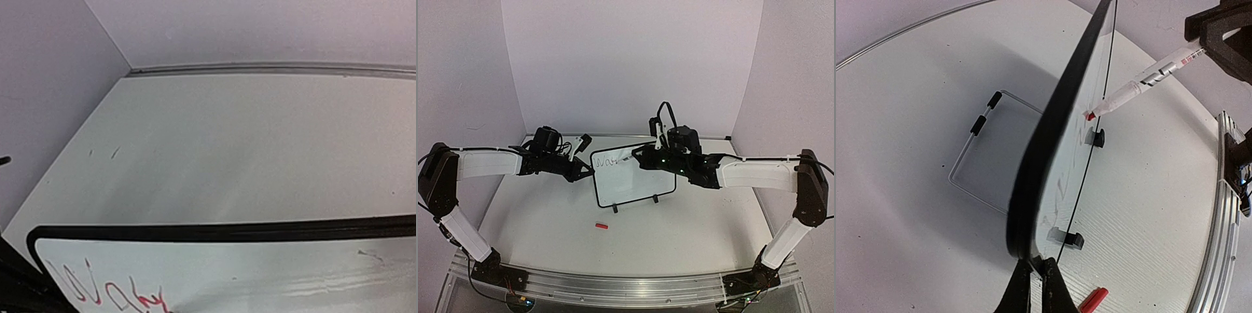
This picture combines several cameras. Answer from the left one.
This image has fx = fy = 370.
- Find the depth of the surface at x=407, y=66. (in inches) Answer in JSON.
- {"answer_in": 17.8}
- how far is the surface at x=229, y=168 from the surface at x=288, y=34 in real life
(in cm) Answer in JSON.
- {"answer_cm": 23.2}
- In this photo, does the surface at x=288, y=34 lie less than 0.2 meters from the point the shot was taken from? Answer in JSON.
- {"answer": false}
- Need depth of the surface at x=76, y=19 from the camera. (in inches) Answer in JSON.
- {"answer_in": 27.0}
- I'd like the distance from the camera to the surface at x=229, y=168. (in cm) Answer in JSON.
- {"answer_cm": 45.9}
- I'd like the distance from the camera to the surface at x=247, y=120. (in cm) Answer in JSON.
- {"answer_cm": 50.6}
